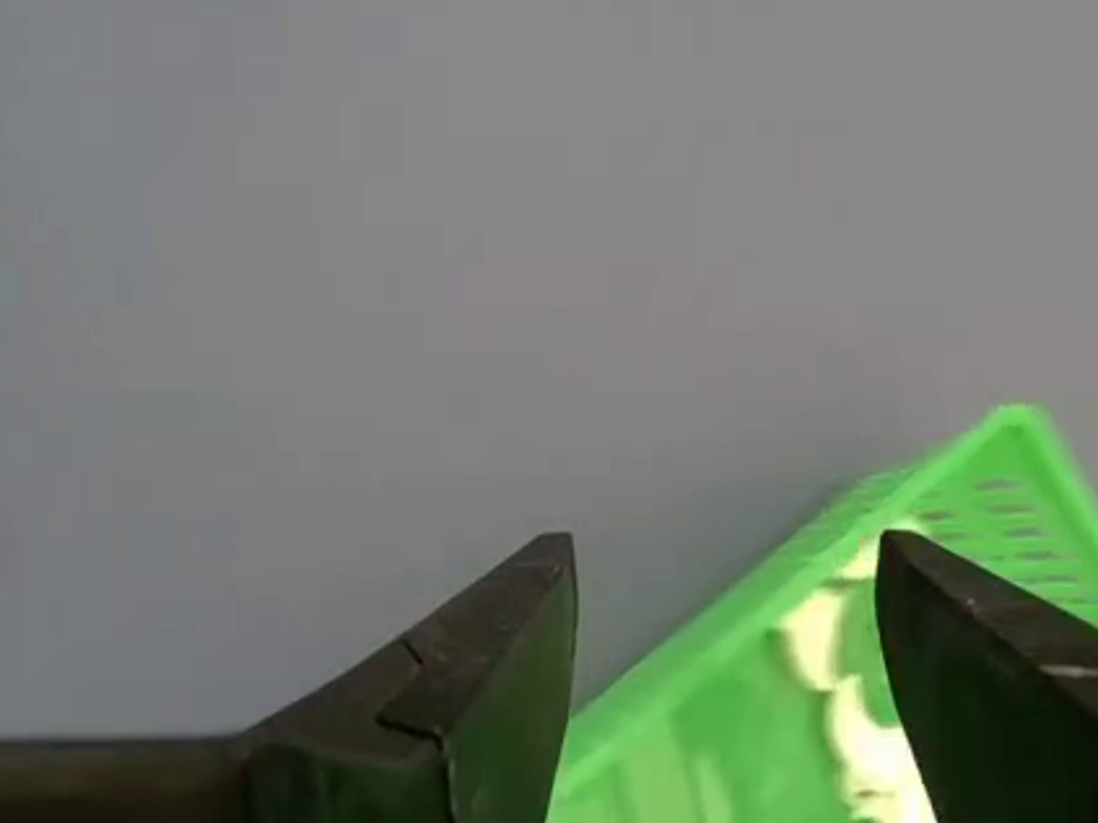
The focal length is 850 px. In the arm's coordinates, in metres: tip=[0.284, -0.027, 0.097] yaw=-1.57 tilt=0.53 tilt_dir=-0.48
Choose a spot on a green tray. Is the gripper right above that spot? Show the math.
Green tray: at (1003, 536)
Spot straight below the gripper: (571, 559)
Error right in the picture ≈ 0.102 m
Error up in the picture ≈ 0.006 m
Picture right, in the arm's axes = (cos(yaw), sin(yaw)) = (cos(-1.57), sin(-1.57)) = (0.001, -1.000)
Picture up, in the arm's axes = (-sin(yaw), cos(yaw)) = (1.000, 0.001)
Move = error right * picture right + error up * picture up = 0.102 * (0.001, -1.000) + 0.006 * (1.000, 0.001) = (0.006, -0.102) m
New position = tip + move = (0.284, -0.027) + (0.006, -0.102) = (0.290, -0.129) m
Distance to move = sqrt(0.006^2 + (-0.102)^2) = 0.102 m
Lined up (within 0.02 m)? 0.102 >= 0.02, so no
